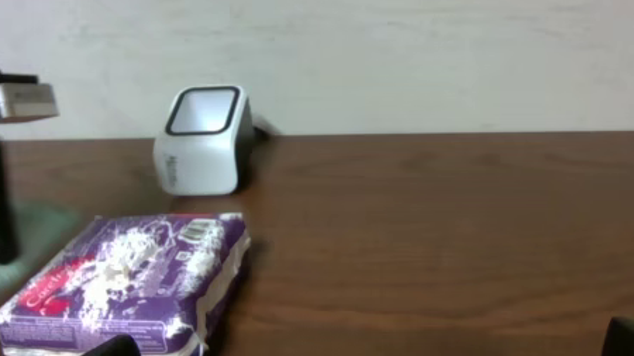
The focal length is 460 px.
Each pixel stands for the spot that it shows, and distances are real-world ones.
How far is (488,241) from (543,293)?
7.4 centimetres

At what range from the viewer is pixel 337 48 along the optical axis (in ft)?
1.873

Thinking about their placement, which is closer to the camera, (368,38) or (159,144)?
(159,144)

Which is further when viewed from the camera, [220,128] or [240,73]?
[240,73]

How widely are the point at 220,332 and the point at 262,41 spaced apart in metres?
0.379

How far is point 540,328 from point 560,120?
0.356 metres

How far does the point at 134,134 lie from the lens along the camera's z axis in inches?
26.82

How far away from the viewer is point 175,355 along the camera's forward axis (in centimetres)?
27.3

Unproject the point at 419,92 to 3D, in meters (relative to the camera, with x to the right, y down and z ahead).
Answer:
(0.131, -0.109, 0.578)

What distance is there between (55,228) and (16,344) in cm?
21.0

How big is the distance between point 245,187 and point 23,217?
0.763 feet

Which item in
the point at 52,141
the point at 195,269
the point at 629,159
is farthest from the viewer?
the point at 52,141

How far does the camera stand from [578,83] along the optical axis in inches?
21.16

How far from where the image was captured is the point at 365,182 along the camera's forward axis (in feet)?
1.655

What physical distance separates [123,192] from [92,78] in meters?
0.204

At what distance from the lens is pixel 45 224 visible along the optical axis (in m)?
0.492

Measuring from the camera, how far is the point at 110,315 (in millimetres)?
278

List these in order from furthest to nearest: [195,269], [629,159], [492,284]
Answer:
[629,159] → [492,284] → [195,269]

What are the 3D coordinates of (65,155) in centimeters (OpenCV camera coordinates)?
(-33.5, -2.9, 64.7)

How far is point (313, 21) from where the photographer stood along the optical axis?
1.843 feet

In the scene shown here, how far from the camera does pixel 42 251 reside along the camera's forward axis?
447 mm

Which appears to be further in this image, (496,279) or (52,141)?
(52,141)

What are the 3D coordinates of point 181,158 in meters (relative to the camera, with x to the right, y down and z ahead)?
(-0.140, -0.020, 0.495)
